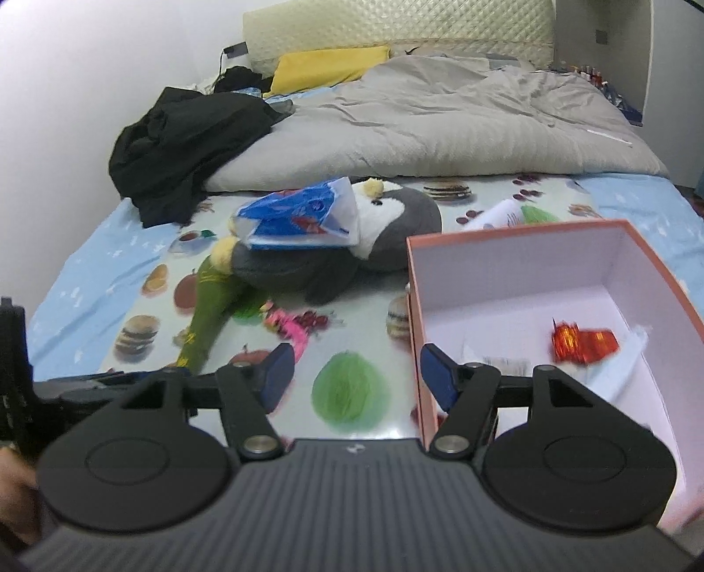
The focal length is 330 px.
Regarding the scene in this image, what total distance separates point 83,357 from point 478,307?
673 mm

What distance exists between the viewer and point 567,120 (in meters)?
0.758

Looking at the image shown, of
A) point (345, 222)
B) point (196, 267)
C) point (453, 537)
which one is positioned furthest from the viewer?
point (196, 267)

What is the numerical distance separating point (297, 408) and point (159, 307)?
333 mm

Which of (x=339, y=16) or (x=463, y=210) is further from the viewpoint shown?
(x=339, y=16)

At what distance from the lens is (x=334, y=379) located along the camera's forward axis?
0.370 metres

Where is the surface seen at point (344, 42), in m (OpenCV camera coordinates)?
(-0.075, -1.306, 1.529)

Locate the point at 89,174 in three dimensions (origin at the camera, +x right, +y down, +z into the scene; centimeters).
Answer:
(-124.2, -45.5, 108.3)

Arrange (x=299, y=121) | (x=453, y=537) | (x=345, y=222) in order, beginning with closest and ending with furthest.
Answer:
(x=453, y=537) → (x=345, y=222) → (x=299, y=121)

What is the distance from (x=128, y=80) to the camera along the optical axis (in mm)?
1192

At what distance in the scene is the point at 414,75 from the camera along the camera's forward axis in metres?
0.954

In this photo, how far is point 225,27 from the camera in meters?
1.530

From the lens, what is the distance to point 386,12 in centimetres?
138.1

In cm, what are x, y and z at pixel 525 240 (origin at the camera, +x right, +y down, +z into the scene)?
(19.7, -3.8, 34.8)

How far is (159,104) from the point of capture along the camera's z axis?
916mm

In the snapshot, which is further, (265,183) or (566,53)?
(566,53)

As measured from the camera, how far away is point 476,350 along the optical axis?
0.367 meters

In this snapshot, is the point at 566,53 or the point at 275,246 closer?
the point at 275,246

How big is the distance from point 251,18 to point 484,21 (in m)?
1.354

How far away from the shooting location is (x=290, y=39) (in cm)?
153.9

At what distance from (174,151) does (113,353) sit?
50.3 cm

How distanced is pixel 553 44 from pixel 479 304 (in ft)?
6.116

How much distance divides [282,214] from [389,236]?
0.136 m
